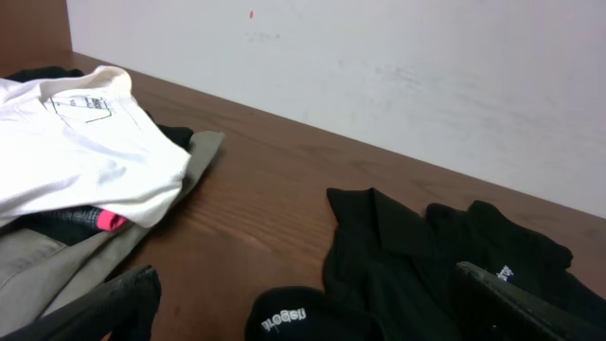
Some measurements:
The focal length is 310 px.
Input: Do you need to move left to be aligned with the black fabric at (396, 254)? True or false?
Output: false
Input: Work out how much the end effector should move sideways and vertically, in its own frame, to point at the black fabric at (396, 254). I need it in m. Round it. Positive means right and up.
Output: (0.10, -0.17)
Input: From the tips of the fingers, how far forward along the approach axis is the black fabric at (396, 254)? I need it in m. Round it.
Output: 0.21
